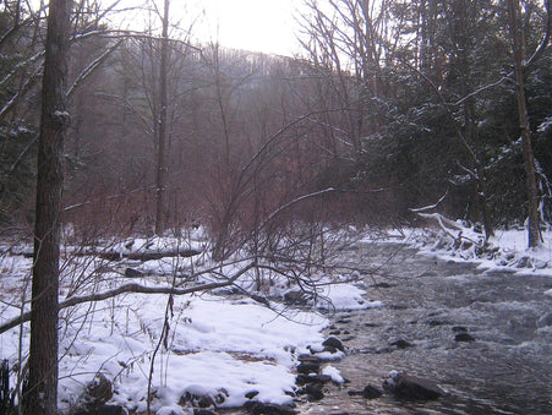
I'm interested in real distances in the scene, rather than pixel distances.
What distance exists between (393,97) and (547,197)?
871cm

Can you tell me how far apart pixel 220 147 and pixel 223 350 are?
492 inches

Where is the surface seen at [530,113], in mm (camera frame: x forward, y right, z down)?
(18383, 8455, -3131)

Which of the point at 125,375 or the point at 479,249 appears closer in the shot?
the point at 125,375

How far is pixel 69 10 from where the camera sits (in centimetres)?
382

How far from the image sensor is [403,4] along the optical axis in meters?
24.2

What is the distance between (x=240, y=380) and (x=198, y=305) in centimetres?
327

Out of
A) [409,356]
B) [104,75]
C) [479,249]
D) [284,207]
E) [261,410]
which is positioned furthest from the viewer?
[104,75]

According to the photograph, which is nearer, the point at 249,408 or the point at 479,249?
the point at 249,408

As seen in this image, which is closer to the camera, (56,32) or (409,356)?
(56,32)

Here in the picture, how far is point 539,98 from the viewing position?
17841 millimetres

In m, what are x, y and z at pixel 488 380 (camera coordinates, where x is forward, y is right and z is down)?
(6.25, 2.37, 1.92)

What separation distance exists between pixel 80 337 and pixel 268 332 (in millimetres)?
2830

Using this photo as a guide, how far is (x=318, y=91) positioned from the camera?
27737mm

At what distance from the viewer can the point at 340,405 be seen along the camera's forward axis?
563cm

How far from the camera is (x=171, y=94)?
20.2 meters

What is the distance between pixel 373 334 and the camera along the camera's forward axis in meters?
8.45

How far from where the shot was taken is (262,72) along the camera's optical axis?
33.4m

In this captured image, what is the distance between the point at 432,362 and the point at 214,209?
6.58m

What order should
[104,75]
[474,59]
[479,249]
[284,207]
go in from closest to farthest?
[284,207] → [479,249] → [474,59] → [104,75]

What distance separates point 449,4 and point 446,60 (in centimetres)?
328

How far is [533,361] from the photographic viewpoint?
6772 millimetres

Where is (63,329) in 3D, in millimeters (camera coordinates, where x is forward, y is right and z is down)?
(6283, -2359, 1355)
